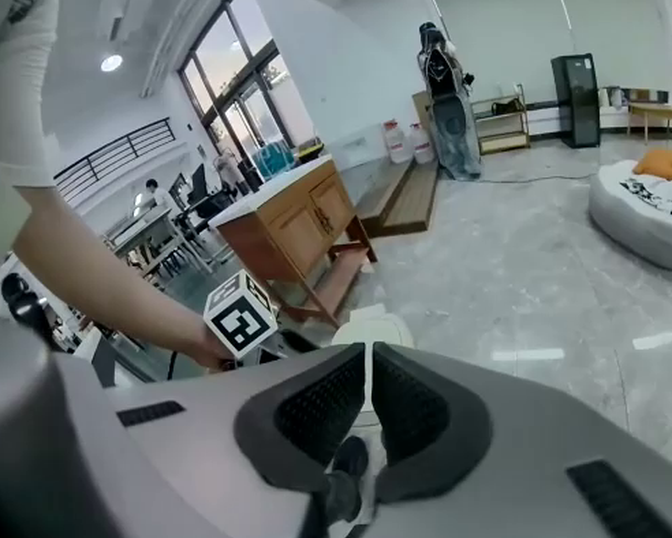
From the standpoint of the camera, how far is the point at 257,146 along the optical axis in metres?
4.229

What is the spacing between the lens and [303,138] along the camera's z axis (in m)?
3.620

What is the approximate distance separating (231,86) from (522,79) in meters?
5.359

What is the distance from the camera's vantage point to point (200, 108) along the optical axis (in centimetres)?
417.3

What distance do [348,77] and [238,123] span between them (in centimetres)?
309.7

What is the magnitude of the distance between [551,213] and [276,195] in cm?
160.9

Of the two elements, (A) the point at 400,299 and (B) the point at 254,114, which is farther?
(B) the point at 254,114

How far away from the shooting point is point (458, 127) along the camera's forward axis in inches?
54.43

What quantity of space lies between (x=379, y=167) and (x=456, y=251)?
1978 mm

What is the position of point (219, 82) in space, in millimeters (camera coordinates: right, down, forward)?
(-2915, -4146, 3443)

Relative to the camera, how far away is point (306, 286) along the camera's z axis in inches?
36.07

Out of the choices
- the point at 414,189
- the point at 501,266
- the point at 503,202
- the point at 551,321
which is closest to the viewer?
the point at 551,321

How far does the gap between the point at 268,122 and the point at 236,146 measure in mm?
1296

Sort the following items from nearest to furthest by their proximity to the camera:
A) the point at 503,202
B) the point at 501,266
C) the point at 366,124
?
the point at 501,266 < the point at 503,202 < the point at 366,124

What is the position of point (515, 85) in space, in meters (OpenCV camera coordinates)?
(1.992, -2.100, 1.252)

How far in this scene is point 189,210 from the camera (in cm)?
177.1

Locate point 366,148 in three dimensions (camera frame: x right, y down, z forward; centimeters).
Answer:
(42.8, -184.8, 280.8)

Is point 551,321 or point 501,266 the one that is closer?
point 551,321

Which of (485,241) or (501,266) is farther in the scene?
(485,241)

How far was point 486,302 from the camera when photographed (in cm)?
78.7

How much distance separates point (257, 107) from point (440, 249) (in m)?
4.660

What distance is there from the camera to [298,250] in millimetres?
869

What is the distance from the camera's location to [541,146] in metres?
1.464
